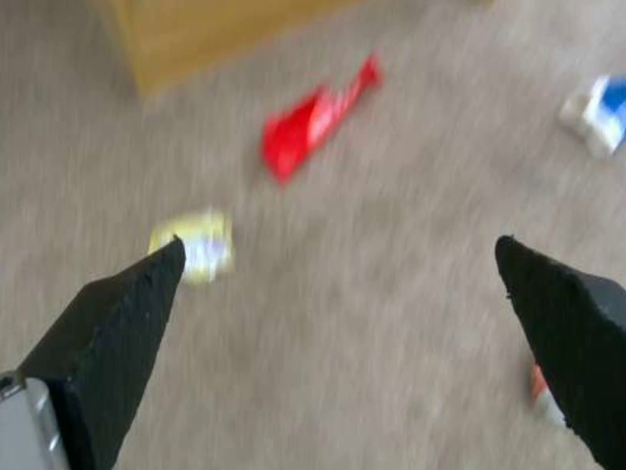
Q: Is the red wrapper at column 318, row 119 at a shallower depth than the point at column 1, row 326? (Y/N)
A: N
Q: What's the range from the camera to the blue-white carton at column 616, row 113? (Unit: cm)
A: 57.4cm
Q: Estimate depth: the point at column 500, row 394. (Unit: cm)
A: 40.7cm
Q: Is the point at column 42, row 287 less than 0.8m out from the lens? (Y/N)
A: Y
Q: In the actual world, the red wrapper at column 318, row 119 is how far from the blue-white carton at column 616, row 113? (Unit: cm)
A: 44.9cm
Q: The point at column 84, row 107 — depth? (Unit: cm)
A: 60.2cm
